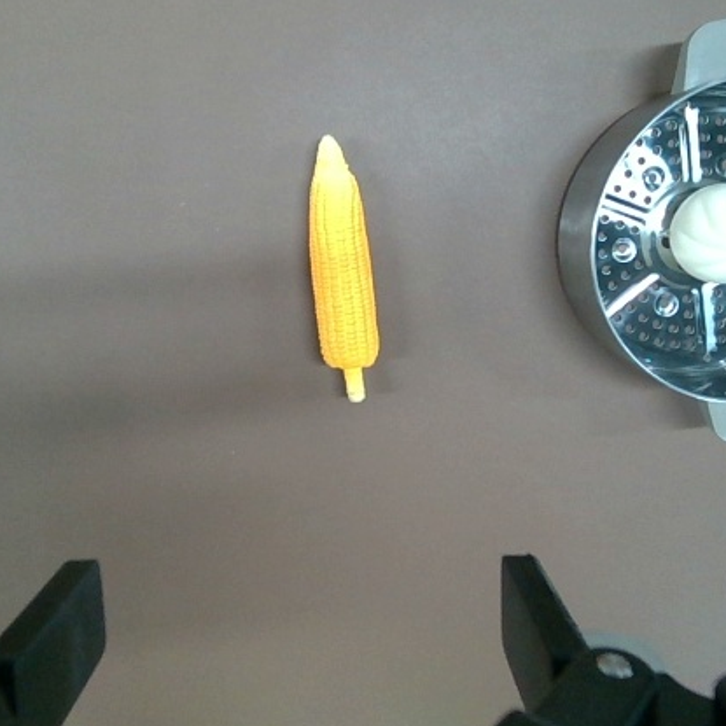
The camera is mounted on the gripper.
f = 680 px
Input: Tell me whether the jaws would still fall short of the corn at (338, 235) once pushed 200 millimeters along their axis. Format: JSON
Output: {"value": true}
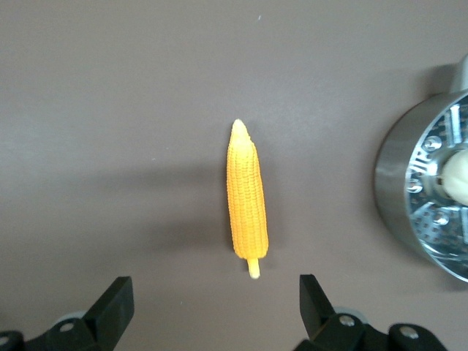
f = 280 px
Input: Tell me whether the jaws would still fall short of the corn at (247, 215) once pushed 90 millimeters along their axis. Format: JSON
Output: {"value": true}
